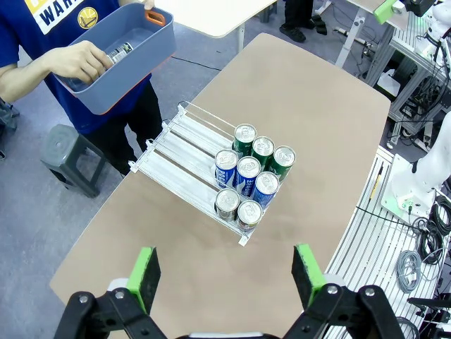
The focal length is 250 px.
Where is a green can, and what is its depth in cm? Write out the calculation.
Location: (262, 151)
Endpoints: (252, 147), (271, 157)
Size in the image = √((271 - 252)² + (157 - 147)²) = 21 px
Real size ≈ 4.8 cm
Distance from the camera = focal length × real size / size in the image = 250 × 4.8 / 21 = 57.1 cm
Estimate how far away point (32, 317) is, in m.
1.175
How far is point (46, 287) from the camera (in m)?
1.285
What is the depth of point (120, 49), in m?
0.534
